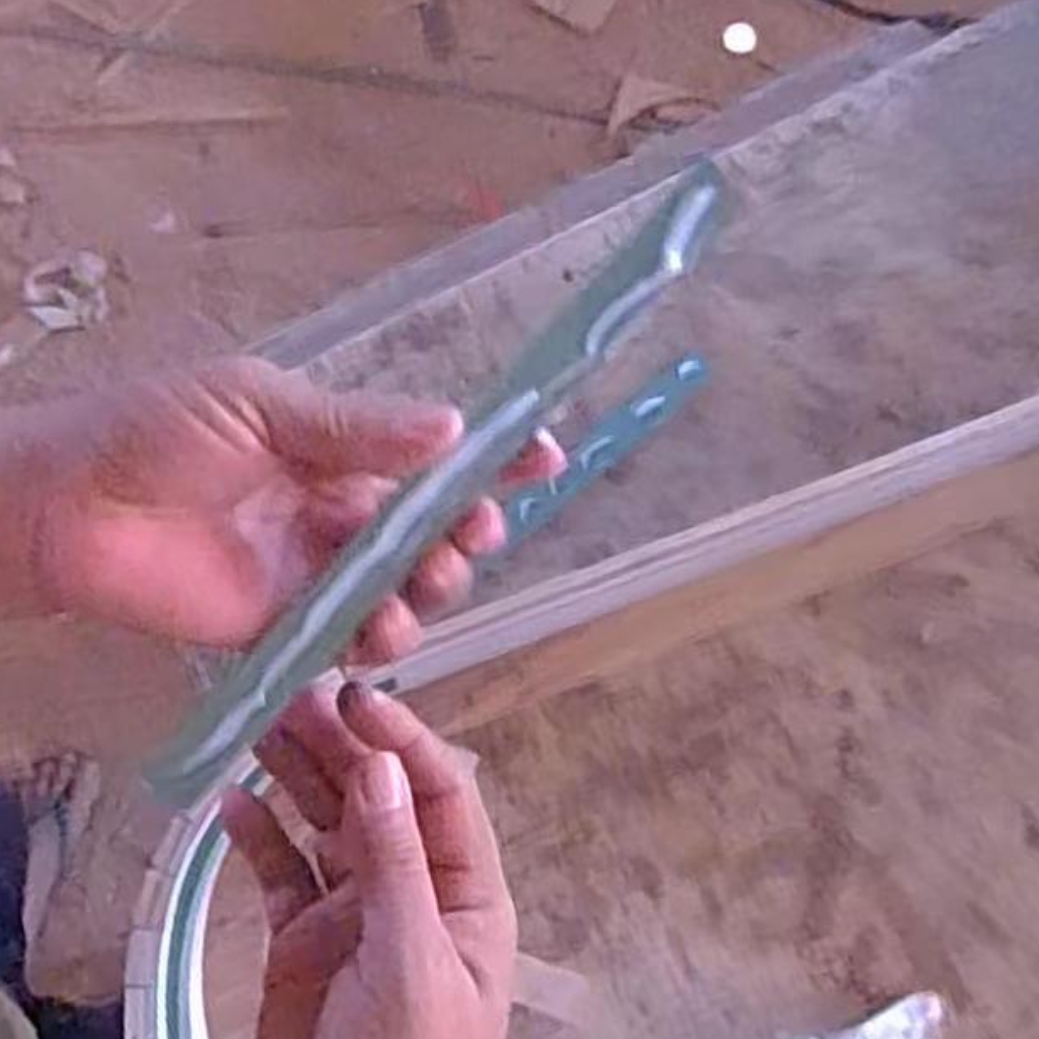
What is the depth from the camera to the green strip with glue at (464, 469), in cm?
34.5
